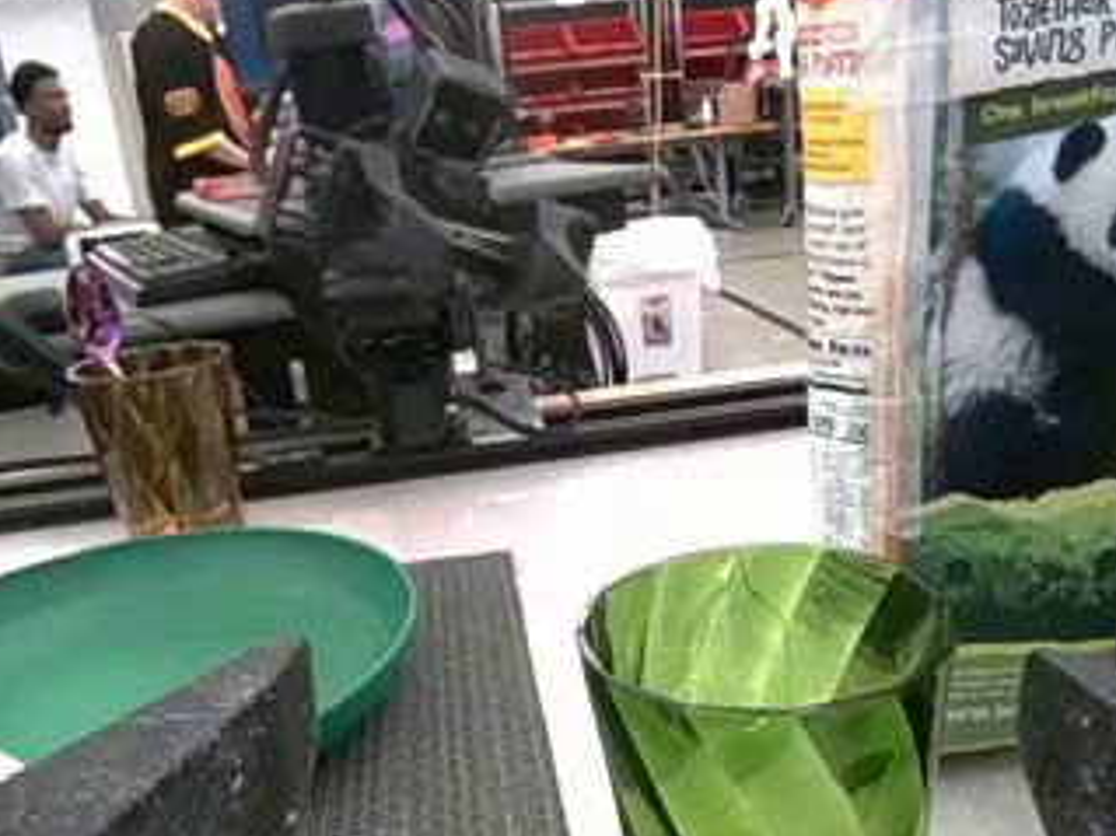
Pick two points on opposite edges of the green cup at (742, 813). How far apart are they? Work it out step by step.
Physical size ≈ 7.4 cm
Endpoints: (620, 813), (928, 813)
Apparent size = 928 − 620 = 308 px
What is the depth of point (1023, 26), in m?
0.330
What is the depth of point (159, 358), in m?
0.694
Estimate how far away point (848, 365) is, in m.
0.376
